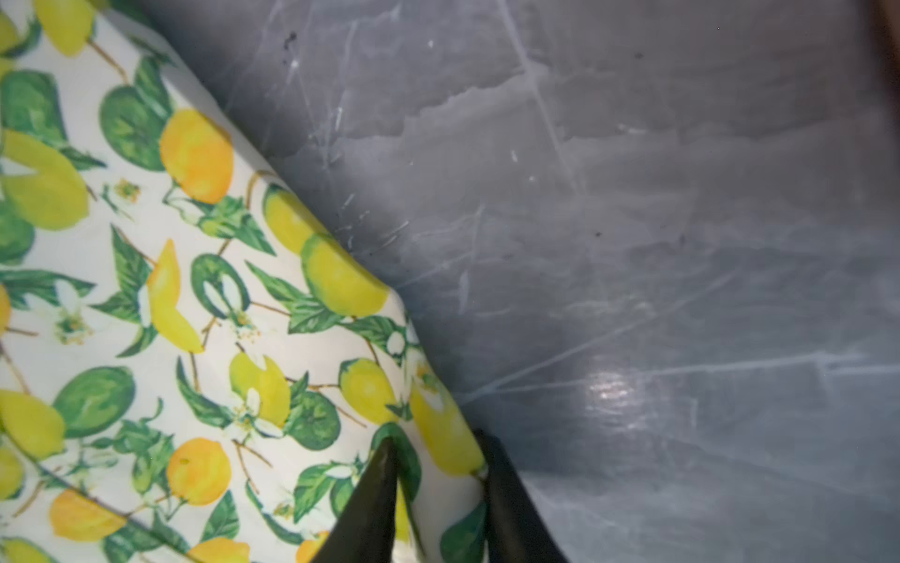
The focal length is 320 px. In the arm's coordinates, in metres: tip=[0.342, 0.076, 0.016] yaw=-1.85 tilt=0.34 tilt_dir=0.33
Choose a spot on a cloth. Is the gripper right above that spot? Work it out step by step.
Cloth: at (213, 364)
Spot straight below the gripper: (442, 455)
Offset right in the image ≈ -0.076 m
Offset up in the image ≈ 0.021 m
Image right, in the arm's axes = (cos(yaw), sin(yaw)) = (cos(-1.85), sin(-1.85)) = (-0.276, -0.961)
Image up, in the arm's axes = (-sin(yaw), cos(yaw)) = (0.961, -0.276)
Move = offset right · image right + offset up · image up = -0.076 · (-0.276, -0.961) + 0.021 · (0.961, -0.276) = (0.041, 0.067) m
Target = tip + move = (0.342, 0.076) + (0.041, 0.067) = (0.383, 0.143) m
Length of the move = √(0.041² + 0.067²) = 0.079 m
Lined up (within 0.02 m)? 0.079 ≥ 0.02, so no
